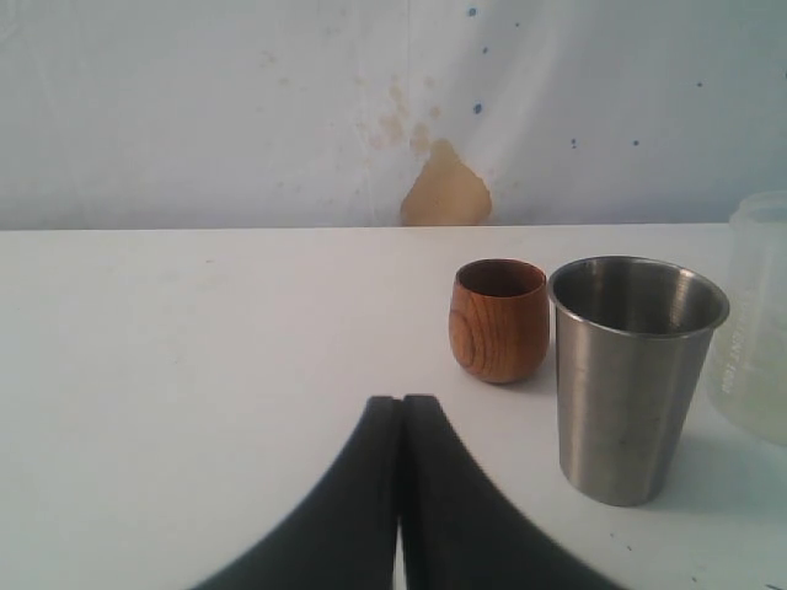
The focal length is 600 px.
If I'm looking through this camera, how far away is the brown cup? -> ~0.406 m
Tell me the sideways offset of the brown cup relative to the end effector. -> right 0.070 m
